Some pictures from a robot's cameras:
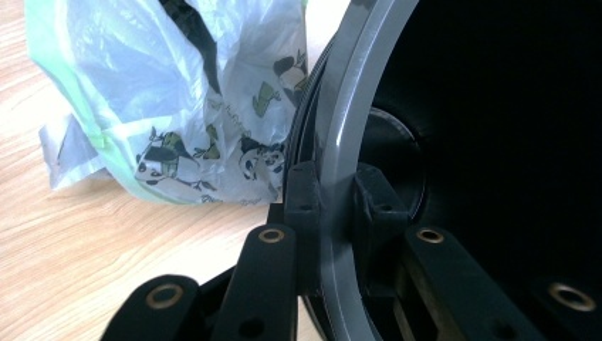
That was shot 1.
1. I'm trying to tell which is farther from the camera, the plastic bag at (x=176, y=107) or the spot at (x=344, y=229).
the plastic bag at (x=176, y=107)
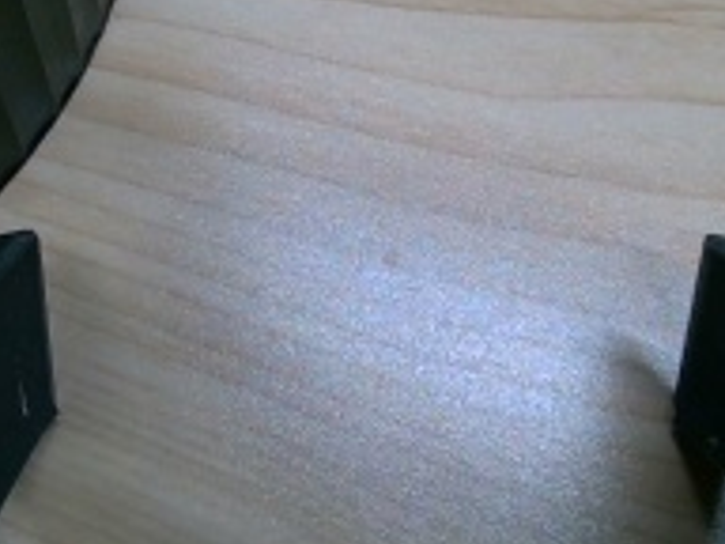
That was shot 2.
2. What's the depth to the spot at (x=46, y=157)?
115 mm
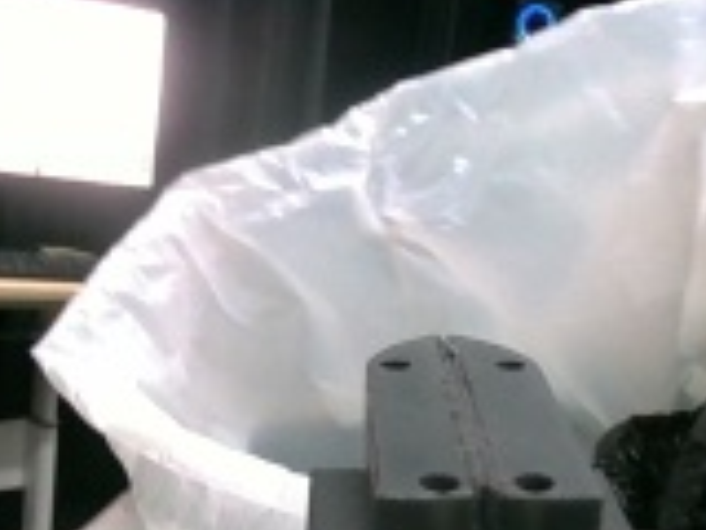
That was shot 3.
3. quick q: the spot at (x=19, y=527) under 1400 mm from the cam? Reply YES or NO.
NO
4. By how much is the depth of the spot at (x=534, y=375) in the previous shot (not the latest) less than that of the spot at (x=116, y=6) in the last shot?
1756 mm
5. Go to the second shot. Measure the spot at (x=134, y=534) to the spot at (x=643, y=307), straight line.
71 mm
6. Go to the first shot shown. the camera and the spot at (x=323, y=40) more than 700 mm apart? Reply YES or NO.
NO
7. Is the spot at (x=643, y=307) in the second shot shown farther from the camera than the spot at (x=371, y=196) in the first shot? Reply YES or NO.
YES
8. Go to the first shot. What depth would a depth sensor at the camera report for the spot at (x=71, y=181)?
307 mm
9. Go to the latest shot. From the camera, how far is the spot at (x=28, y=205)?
2061 mm
